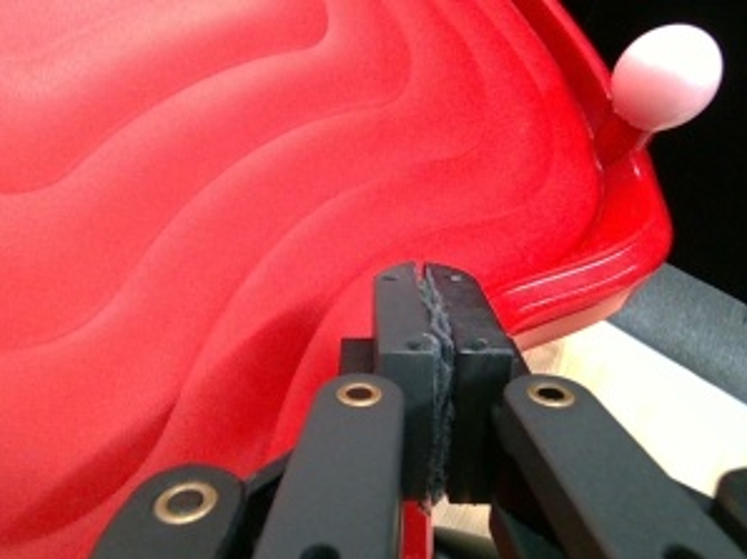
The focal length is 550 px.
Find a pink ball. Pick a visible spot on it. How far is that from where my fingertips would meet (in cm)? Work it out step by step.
Where the fingertips would meet: at (414, 310), depth ~ 11.2 cm
Pink ball: at (665, 73), depth ~ 16.6 cm
Ahead = object depth - fingertip depth = 16.6 - 11.2 = 5.4 cm
Right of the fingertips ~ 8.2 cm
Down from the fingertips ~ -7.2 cm
Straight-line distance = sqrt(ahead**2 + right**2 + down**2) = sqrt(5.4**2 + 8.2**2 + (-7.2)**2) = 12.2 cm
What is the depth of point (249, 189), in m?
0.121
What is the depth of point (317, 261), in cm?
12.5
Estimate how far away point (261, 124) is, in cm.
12.7
